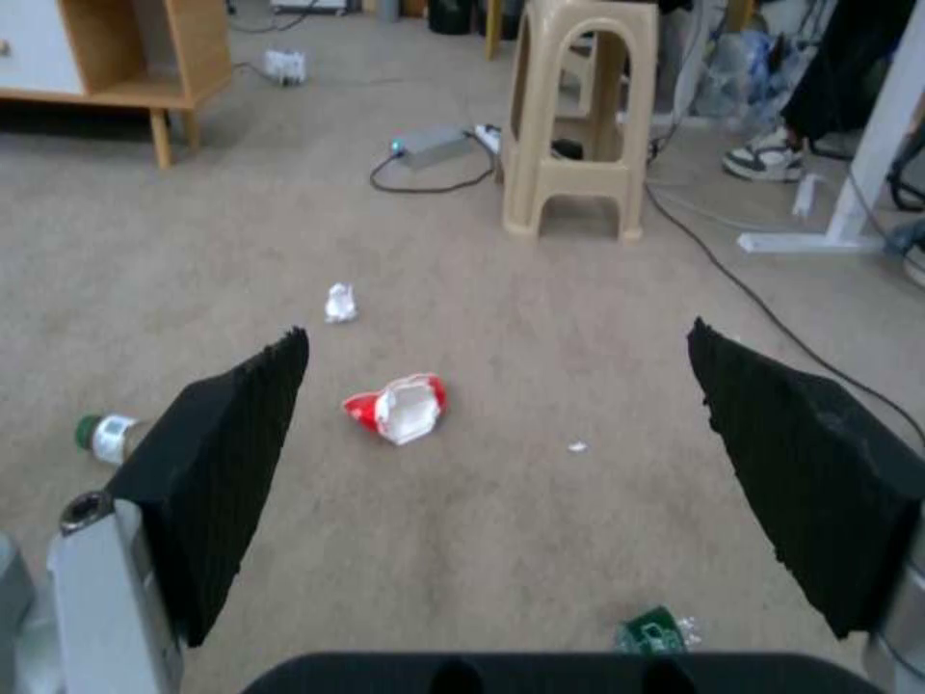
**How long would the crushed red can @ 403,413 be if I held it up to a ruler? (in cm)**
about 13.3 centimeters

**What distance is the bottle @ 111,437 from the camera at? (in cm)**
about 65.3 centimeters

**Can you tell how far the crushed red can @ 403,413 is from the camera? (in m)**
about 0.726 meters

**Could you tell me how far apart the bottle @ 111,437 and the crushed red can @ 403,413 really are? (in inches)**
about 16.1 inches

